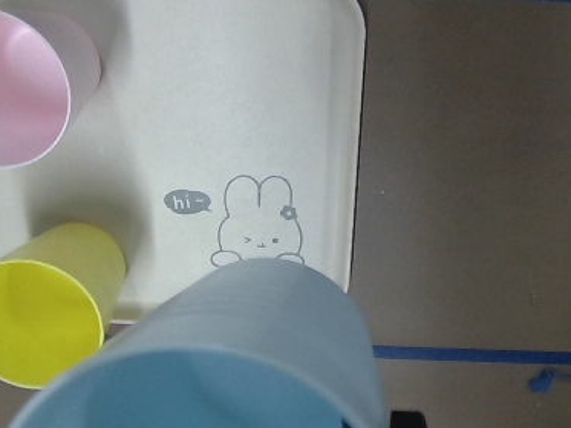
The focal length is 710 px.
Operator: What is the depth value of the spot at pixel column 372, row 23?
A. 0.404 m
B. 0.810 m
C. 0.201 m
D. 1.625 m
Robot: A. 0.404 m
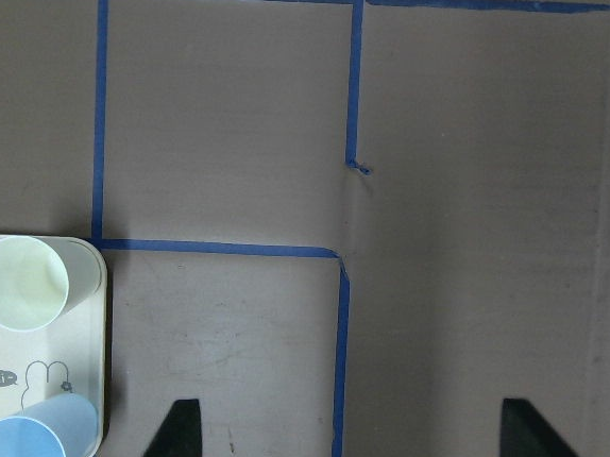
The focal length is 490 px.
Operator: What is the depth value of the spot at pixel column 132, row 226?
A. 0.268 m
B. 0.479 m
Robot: B. 0.479 m
